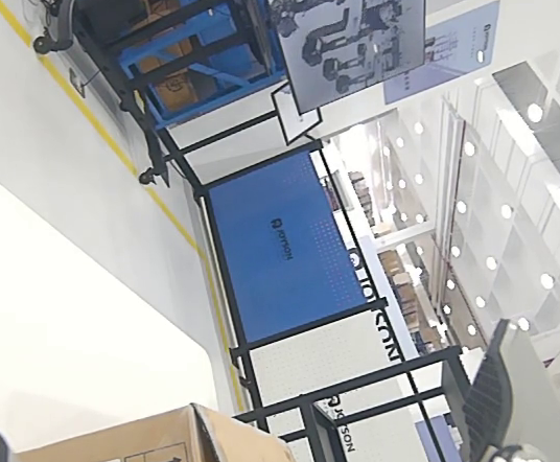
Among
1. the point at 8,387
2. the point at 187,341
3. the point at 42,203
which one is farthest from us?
the point at 42,203

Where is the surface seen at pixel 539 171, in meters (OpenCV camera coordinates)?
(2.426, -0.545, 4.866)

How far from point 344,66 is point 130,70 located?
1310mm

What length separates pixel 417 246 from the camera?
5545 mm

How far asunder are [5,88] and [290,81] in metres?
1.573

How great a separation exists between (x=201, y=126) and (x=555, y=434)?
4.034m

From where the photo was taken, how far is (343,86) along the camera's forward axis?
125.10 inches

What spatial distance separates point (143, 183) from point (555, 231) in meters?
4.002

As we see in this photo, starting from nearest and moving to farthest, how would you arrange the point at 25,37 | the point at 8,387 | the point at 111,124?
the point at 8,387, the point at 25,37, the point at 111,124

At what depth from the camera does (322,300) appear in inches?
143.83

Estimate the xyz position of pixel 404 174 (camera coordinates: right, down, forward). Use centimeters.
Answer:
(130.3, -58.4, 543.3)

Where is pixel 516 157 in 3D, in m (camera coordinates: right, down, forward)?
(2.265, -0.696, 5.004)

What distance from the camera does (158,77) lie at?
10.188 ft

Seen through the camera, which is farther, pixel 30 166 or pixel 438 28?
pixel 438 28

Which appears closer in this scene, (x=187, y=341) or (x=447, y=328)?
(x=187, y=341)

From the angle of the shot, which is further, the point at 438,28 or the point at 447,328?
the point at 447,328

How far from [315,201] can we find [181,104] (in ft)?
4.108

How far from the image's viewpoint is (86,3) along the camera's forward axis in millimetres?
2551

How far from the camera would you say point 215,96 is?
12.066ft

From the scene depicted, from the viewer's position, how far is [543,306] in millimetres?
5199

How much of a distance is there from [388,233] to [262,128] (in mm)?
1929

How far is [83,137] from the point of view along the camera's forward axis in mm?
2436

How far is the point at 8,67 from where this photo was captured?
6.482 feet
